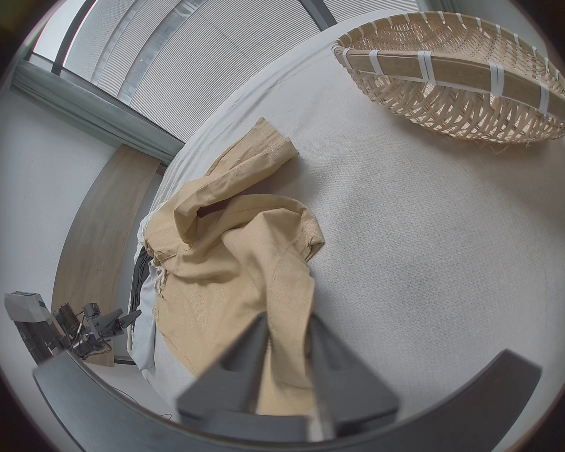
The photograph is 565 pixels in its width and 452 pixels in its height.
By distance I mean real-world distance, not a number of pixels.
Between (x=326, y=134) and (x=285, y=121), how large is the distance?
108mm

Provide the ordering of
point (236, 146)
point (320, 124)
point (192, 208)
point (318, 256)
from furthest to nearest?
point (236, 146), point (320, 124), point (192, 208), point (318, 256)

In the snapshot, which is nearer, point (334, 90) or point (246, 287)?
point (246, 287)

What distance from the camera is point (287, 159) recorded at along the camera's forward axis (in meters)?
0.14

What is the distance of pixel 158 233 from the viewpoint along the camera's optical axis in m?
0.29

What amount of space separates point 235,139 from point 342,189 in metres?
0.31

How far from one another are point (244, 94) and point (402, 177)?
0.69 meters

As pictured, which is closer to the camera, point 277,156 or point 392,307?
point 392,307

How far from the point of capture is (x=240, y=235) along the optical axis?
0.441ft

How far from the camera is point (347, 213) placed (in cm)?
12.0

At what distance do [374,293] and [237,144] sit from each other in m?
0.36

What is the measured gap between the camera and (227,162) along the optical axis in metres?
0.31

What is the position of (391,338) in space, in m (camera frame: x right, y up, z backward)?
(0.067, -0.069, -0.072)

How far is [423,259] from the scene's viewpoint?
0.252ft

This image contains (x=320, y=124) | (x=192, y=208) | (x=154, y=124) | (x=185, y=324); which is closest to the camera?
(x=192, y=208)

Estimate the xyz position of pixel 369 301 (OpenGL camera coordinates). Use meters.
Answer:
(0.057, -0.049, -0.090)

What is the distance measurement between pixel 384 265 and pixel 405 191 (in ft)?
0.18

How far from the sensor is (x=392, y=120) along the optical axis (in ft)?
0.38

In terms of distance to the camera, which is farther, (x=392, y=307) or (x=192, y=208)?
(x=192, y=208)

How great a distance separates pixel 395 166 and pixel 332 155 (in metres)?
0.06

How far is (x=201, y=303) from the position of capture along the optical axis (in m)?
0.20

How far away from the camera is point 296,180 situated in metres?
0.17

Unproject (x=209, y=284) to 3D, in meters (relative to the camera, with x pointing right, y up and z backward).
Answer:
(-0.099, -0.078, -0.197)
